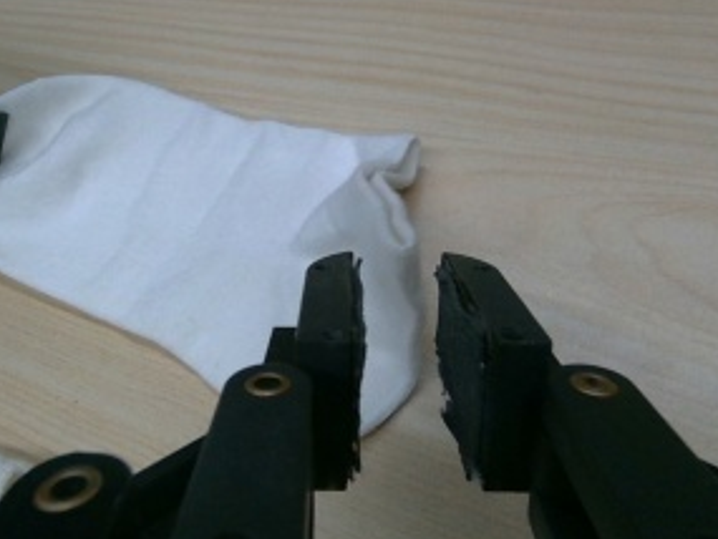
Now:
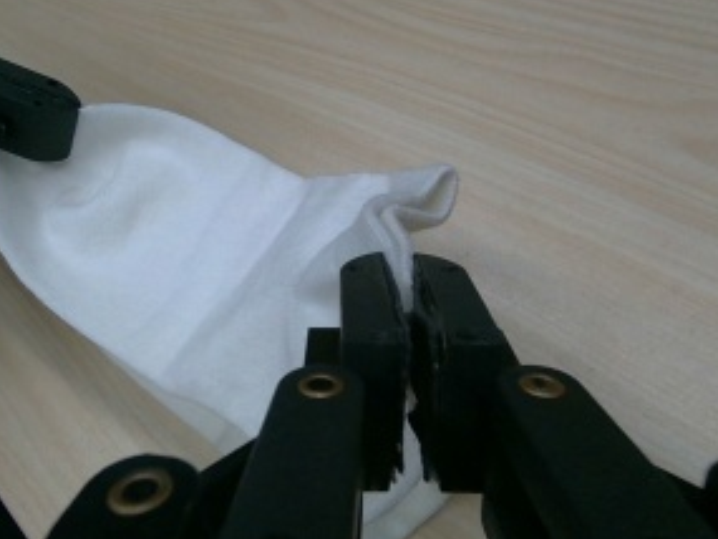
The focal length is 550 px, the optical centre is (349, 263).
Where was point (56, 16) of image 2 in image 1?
out of view
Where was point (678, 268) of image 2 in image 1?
hidden
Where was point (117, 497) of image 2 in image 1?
on the gripper
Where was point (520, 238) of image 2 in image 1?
[138, 366]
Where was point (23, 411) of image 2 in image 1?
out of view
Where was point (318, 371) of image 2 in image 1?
on the gripper
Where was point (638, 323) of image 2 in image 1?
hidden
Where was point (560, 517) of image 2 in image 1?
on the gripper
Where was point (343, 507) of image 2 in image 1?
on the gripper
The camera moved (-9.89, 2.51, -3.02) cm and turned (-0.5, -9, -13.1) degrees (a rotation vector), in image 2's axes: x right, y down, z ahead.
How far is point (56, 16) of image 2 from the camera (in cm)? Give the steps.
Match in image 1: out of view, so can't triangulate
Depth ≈ 34.9 cm
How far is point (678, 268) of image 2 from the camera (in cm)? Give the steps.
Match in image 1: hidden, so can't triangulate
Depth ≈ 17.3 cm
